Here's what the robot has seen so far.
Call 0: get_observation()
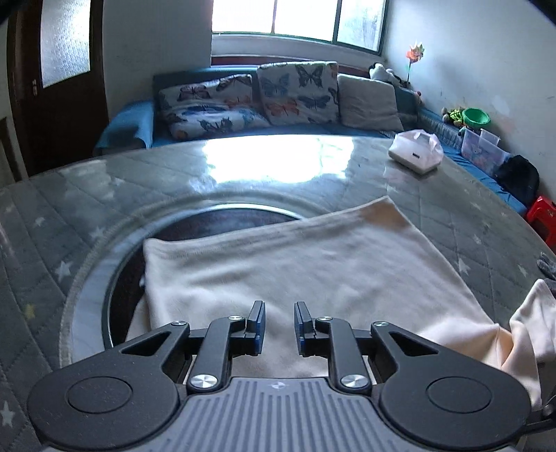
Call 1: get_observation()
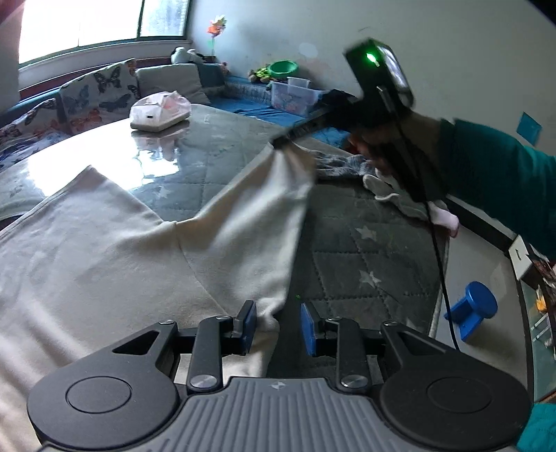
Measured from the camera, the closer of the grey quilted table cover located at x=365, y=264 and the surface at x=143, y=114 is the grey quilted table cover located at x=365, y=264.
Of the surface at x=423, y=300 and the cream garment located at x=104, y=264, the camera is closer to the cream garment located at x=104, y=264.
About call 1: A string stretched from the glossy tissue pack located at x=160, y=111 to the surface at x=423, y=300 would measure 523 millimetres.
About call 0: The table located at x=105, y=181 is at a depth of 327 millimetres.
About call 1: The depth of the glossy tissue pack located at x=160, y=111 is 418 millimetres.
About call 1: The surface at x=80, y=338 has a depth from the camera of 129 millimetres.
